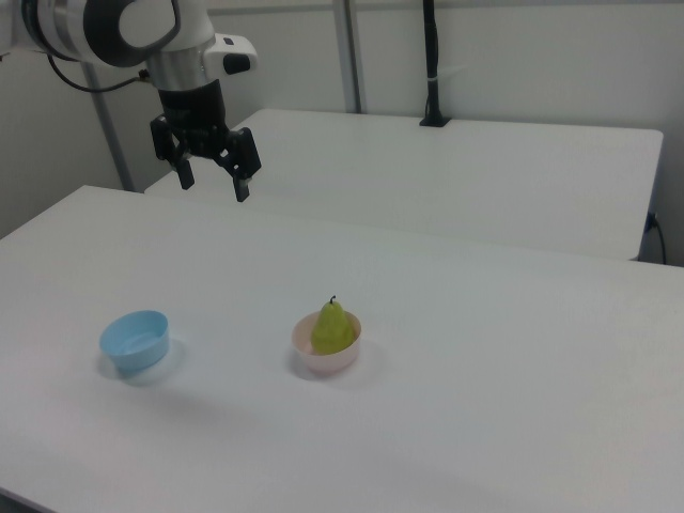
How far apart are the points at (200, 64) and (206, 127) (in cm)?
8.2
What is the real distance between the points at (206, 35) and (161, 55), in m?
0.056
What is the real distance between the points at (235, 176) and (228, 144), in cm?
4.4
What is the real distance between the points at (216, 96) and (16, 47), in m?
0.221
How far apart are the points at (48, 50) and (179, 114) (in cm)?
15.6
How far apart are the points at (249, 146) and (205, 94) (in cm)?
8.5
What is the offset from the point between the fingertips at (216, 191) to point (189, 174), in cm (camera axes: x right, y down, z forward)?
-3.9, -2.5, 0.9
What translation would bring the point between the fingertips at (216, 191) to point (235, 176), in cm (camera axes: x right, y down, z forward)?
3.6, -1.4, -5.4
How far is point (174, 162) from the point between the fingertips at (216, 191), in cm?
6.8
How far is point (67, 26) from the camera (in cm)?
64.0
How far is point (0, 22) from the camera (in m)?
0.661
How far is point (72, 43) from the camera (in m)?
0.653
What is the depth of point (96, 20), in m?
0.628
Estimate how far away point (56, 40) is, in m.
0.664
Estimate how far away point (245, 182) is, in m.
0.863
